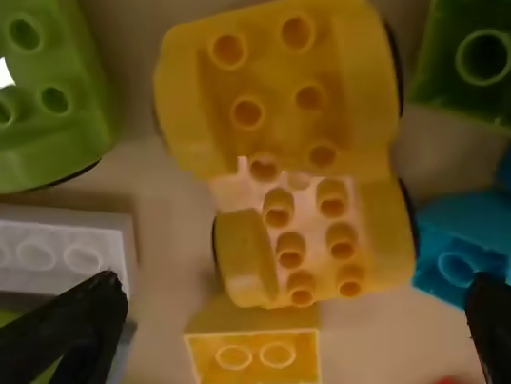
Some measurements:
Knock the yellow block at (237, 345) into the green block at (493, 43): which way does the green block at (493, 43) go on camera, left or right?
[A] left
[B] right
B
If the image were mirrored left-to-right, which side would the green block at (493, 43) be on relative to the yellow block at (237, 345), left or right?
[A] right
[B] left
B
